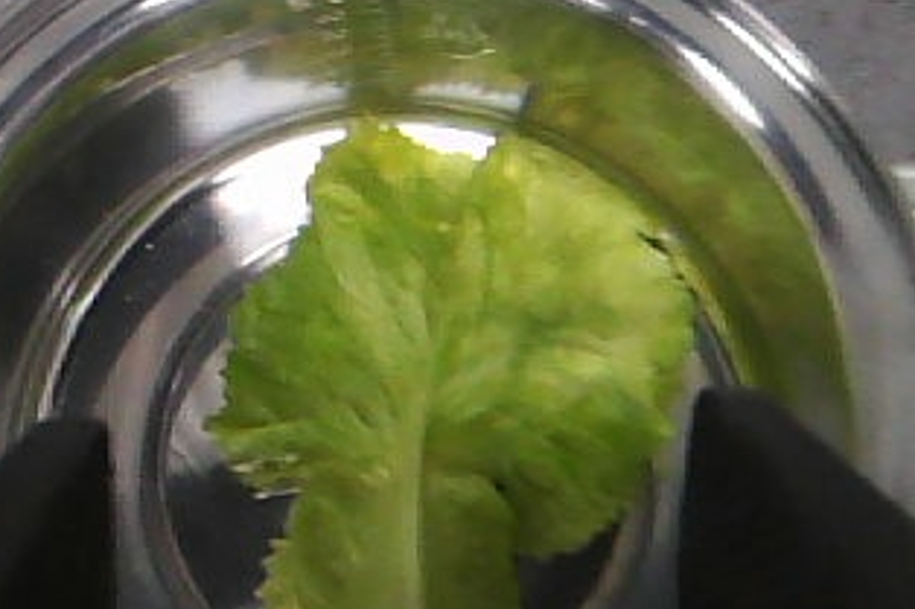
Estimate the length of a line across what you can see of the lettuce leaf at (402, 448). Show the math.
Actual span: about 10.0 cm
Edges: (230, 357), (580, 543)
Apparent span = sqrt((580 - 230)^2 + (543 - 357)^2) = 396 px
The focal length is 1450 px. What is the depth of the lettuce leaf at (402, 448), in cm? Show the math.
Depth = focal length * actual span / apparent span = 1450 * 10.0 / 396 = 36.6 cm
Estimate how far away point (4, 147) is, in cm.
33.8
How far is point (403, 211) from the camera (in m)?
0.377
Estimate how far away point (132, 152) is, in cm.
37.3
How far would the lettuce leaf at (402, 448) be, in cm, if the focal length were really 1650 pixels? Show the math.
Depth = focal length * actual span / apparent span = 1650 * 10.0 / 396 = 41.7 cm
